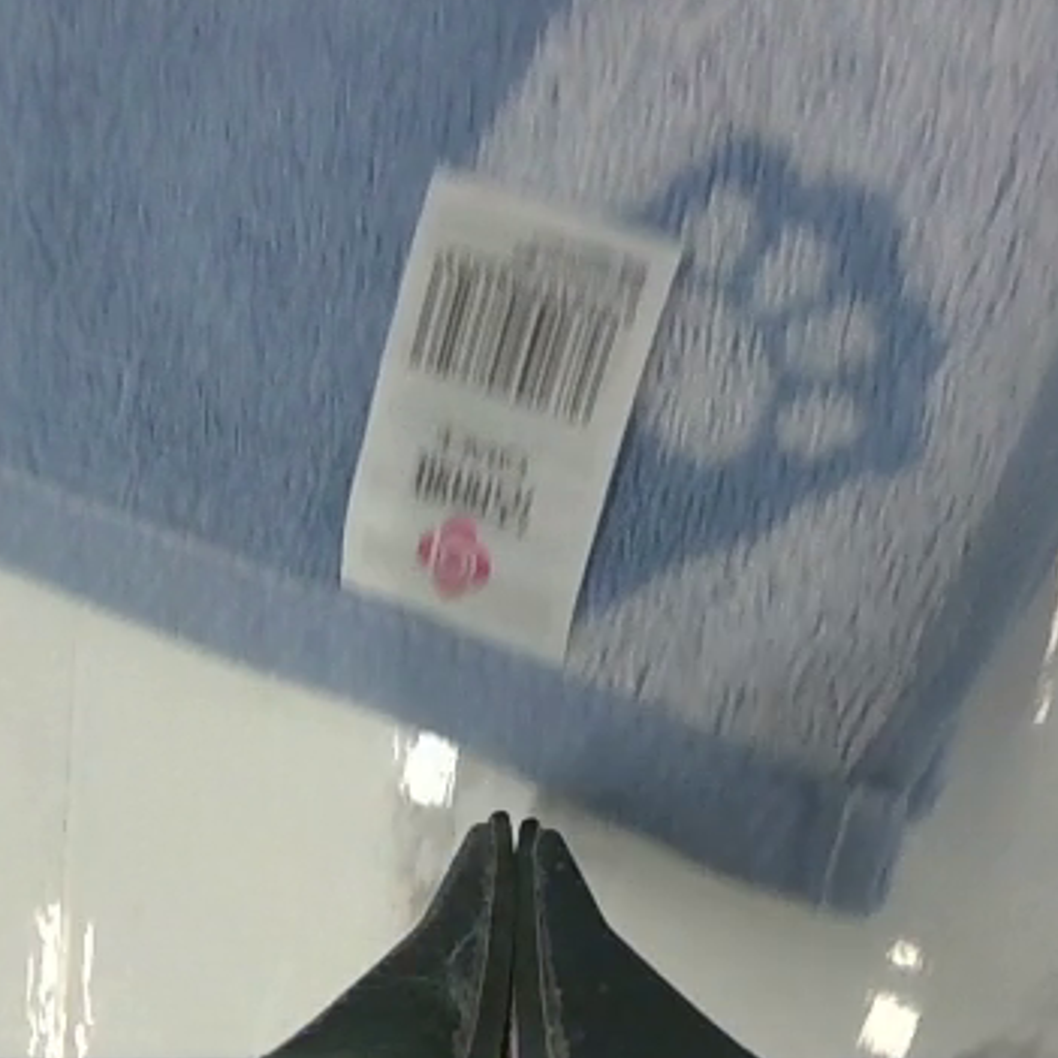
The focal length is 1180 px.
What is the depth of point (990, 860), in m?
0.140
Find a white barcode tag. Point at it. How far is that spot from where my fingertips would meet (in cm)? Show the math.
Where the fingertips would meet: pixel (515, 855), depth ≈ 14.9 cm
White barcode tag: pixel (501, 417), depth ≈ 13.7 cm
Forward = object depth − fingertip depth = 13.7 − 14.9 = -1.2 cm
Right of the fingertips ≈ -0.1 cm
Down from the fingertips ≈ -5.2 cm
Distance = √(forward² + right² + down²) = √((-1.2)² + (-0.1)² + (-5.2)²) = 5.3 cm
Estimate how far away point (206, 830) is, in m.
0.176
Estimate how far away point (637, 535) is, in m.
0.139
